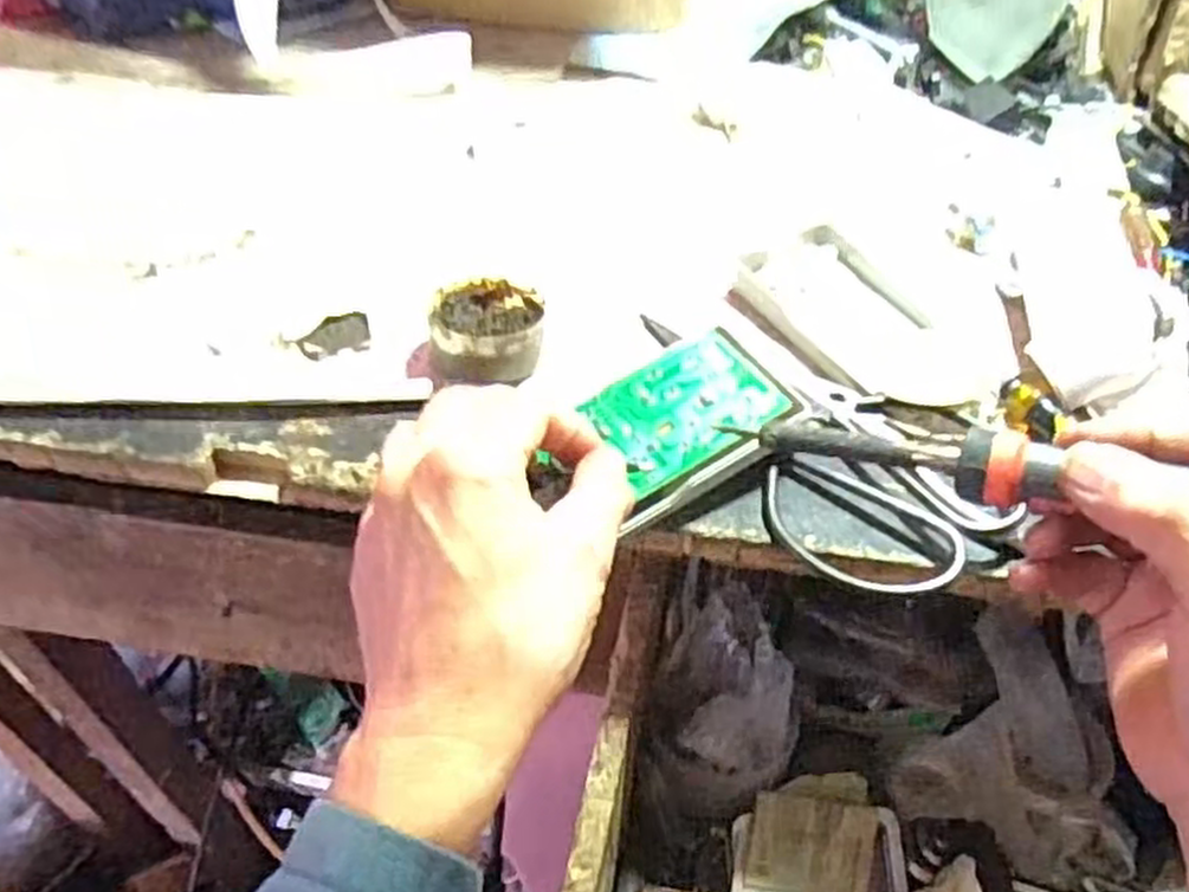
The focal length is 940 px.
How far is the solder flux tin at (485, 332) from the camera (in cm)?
43.5
